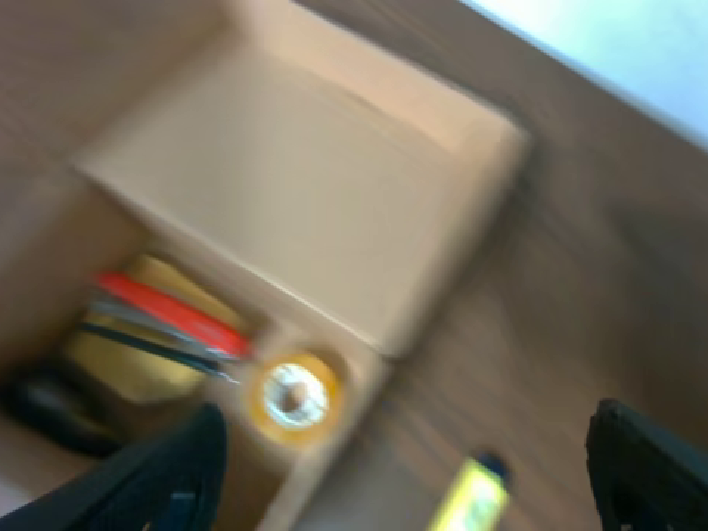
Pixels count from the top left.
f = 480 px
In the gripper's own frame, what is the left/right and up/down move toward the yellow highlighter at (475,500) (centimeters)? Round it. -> right: 4 cm, then down: 18 cm
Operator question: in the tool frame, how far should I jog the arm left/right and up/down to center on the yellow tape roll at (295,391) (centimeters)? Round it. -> left: 7 cm, then down: 13 cm
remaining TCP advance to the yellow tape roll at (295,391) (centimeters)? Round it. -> approx. 17 cm
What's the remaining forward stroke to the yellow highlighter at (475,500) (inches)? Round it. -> approx. 5 in
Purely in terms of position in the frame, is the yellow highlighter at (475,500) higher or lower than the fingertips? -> lower
